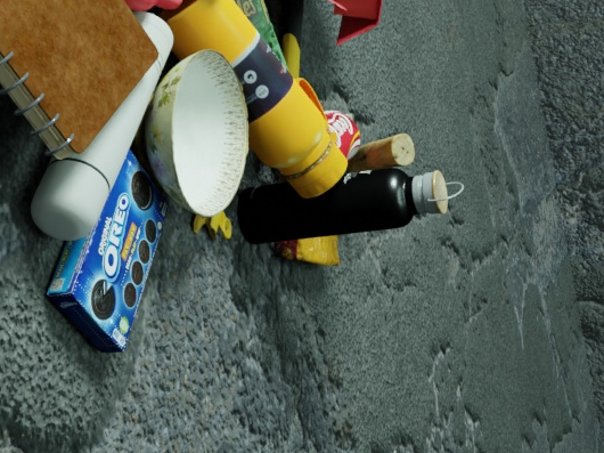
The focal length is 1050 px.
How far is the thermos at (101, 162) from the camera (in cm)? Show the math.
Edge pixels: (154, 14), (52, 237)
Physical size across the view ≈ 19.8 cm
Size in pixels = sqrt((154 - 52)^2 + (237 - 14)^2) = 245 px
Depth = focal length * physical size / size in pixels = 1050 * 19.8 / 245 = 84.9 cm
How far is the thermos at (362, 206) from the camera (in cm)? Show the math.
Edge pixels: (237, 218), (459, 189)
Physical size across the view ≈ 22.8 cm
Size in pixels = sqrt((459 - 237)^2 + (218 - 189)^2) = 224 px
Depth = focal length * physical size / size in pixels = 1050 * 22.8 / 224 = 106.9 cm
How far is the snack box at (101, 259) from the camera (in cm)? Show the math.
Edge pixels: (137, 158), (81, 334)
Physical size across the view ≈ 14.9 cm
Size in pixels = sqrt((137 - 81)^2 + (334 - 158)^2) = 185 px
Depth = focal length * physical size / size in pixels = 1050 * 14.9 / 185 = 84.6 cm
